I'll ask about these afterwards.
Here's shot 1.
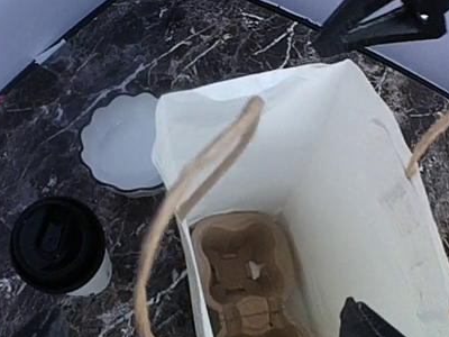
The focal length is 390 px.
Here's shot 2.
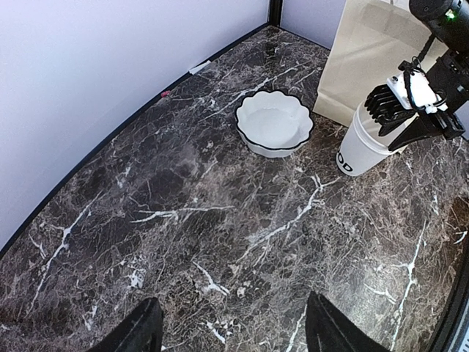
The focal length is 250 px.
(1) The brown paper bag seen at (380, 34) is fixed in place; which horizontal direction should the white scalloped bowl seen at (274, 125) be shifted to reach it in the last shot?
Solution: right
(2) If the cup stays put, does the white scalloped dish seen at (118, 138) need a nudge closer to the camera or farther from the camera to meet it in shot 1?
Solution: closer
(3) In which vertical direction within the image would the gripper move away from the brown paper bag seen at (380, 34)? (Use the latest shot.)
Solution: down
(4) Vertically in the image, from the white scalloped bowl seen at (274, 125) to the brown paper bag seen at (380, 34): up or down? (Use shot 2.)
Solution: up
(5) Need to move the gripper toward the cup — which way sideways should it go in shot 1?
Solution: left
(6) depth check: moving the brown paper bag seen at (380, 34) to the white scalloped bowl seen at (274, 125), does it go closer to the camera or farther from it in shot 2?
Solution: farther
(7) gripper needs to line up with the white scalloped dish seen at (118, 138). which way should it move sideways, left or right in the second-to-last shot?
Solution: left
